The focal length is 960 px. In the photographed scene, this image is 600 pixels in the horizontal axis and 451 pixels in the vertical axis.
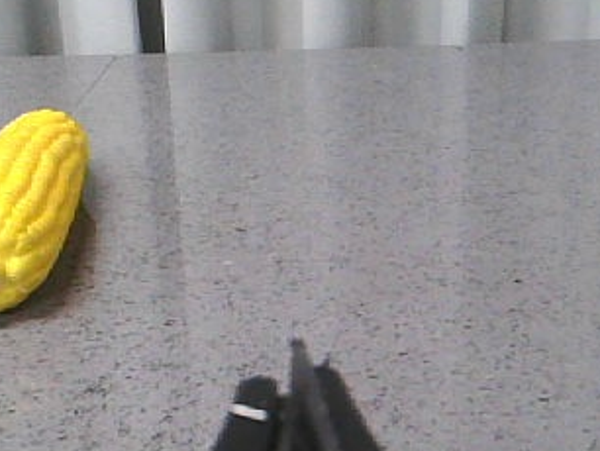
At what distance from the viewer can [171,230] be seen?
0.435 metres

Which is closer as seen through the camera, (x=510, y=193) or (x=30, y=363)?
(x=30, y=363)

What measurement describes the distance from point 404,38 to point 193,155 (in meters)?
0.293

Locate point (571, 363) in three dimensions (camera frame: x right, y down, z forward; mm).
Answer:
(90, 45, 325)

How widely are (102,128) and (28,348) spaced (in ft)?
0.868

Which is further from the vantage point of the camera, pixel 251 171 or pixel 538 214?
pixel 251 171

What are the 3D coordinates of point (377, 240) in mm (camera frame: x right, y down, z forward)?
(34, 6, 421)

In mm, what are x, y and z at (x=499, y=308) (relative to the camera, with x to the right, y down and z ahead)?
(74, 31, 362)

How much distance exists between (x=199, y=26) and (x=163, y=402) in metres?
0.492

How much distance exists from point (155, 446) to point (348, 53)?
51.1 cm

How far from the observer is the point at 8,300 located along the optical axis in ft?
1.170

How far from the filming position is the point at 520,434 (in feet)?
0.953

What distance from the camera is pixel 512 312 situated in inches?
14.12

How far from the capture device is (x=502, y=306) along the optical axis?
0.362 metres

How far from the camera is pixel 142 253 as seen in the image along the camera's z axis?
1.358ft

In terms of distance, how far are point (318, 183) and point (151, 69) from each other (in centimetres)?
27.9

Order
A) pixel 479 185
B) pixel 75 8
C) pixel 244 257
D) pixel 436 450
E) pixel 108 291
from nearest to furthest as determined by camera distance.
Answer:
pixel 436 450 < pixel 108 291 < pixel 244 257 < pixel 479 185 < pixel 75 8

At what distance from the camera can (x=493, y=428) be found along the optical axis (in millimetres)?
293

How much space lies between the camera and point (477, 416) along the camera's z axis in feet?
0.982

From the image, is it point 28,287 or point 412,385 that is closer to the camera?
point 412,385

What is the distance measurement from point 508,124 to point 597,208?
13.5cm

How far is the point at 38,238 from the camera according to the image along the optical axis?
0.360m

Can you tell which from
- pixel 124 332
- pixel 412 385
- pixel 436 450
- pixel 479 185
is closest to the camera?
pixel 436 450
